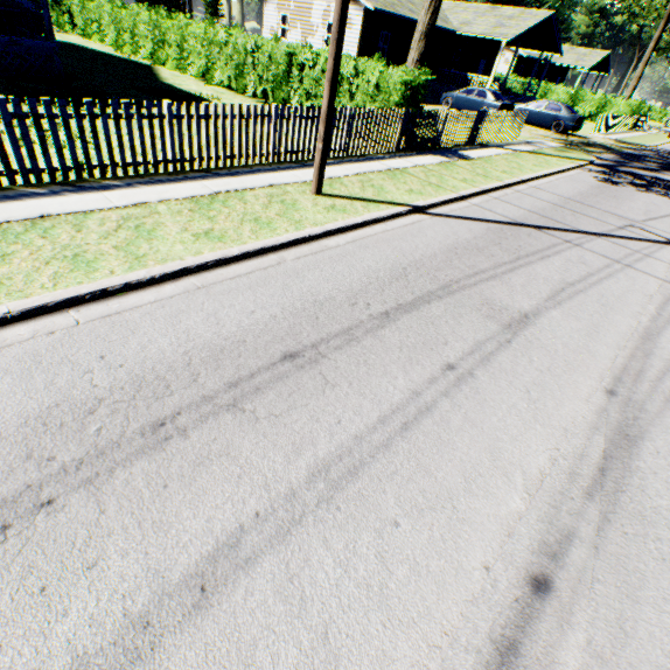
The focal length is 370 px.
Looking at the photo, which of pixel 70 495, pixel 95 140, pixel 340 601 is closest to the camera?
pixel 340 601

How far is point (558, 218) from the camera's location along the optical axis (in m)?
9.34

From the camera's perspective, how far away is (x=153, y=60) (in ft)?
64.0

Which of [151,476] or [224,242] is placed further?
[224,242]

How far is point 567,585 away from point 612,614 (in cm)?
27

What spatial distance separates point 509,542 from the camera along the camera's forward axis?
2.79 m

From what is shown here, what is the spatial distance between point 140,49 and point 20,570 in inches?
1089

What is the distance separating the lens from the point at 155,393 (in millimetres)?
3265

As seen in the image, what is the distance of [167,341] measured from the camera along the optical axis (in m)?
3.79

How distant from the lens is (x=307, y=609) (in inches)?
89.2

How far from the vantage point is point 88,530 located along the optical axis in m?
2.37

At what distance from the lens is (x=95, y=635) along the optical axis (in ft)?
6.59

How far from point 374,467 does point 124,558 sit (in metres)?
1.80

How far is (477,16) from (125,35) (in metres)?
26.2

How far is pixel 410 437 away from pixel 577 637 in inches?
62.5

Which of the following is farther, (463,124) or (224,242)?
(463,124)

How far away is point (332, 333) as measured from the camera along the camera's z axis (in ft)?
14.2

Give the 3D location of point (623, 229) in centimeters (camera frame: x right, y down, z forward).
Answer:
(726, -267, 951)

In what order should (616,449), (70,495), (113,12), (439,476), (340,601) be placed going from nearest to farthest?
(340,601), (70,495), (439,476), (616,449), (113,12)

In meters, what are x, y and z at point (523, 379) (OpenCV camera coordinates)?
(2.10, 0.50, 4.25)

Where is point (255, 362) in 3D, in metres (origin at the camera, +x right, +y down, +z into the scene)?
(-0.81, 0.27, 3.77)

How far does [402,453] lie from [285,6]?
113 feet

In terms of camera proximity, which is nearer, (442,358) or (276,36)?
(442,358)
